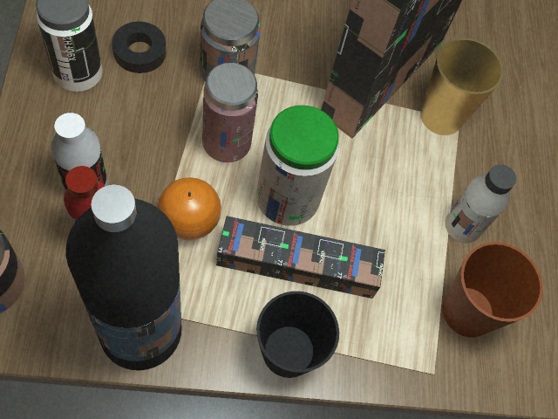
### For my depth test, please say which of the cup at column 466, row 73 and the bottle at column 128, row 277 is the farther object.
The cup

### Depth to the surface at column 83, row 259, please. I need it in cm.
55.7 cm

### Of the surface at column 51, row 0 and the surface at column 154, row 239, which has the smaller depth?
The surface at column 154, row 239

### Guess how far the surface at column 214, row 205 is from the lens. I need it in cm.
80.9 cm

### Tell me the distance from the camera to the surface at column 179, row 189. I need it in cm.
80.2 cm

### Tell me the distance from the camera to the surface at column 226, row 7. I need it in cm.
86.5 cm

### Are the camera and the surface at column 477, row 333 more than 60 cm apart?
Yes

